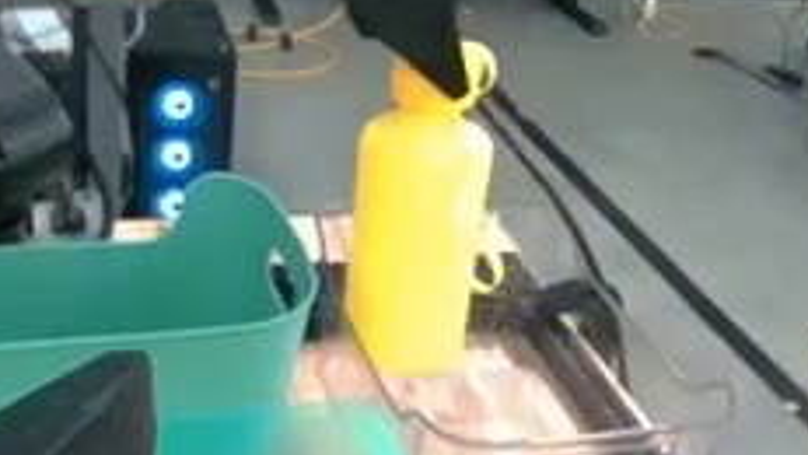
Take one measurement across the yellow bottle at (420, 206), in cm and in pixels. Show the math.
Physical size ≈ 16.2 cm
Edges: (406, 373), (431, 84)
Apparent size = √((431 − 406)² + (373 − 84)²) = 290 px
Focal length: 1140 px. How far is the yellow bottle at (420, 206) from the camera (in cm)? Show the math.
Distance from the camera = focal length × physical size / apparent size = 1140 × 16.2 / 290 = 63.7 cm
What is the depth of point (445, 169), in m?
0.587
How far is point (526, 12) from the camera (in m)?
5.084
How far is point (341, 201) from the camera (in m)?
3.045
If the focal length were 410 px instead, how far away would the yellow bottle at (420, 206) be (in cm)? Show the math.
Distance from the camera = focal length × physical size / apparent size = 410 × 16.2 / 290 = 22.9 cm
